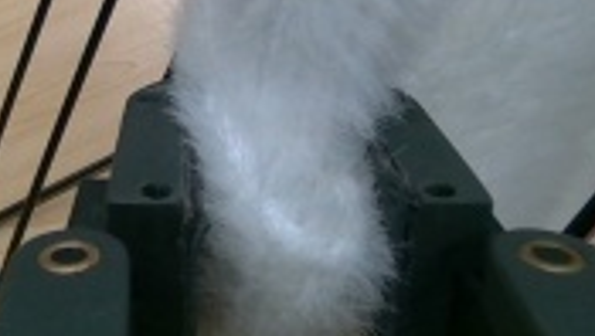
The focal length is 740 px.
- camera to the spot at x=331, y=120 distance pls
Options: 4.9 cm | 8.7 cm | 15.4 cm
- 8.7 cm
- Report the depth value at the spot at x=25, y=184.
Options: 16.1 cm | 5.2 cm | 9.1 cm | 28.3 cm
- 28.3 cm
- Compare the depth of the fur at pixel x=283, y=235 and the spot at x=69, y=69. Which is farther?
Options: the spot at x=69, y=69 | the fur at pixel x=283, y=235
- the spot at x=69, y=69
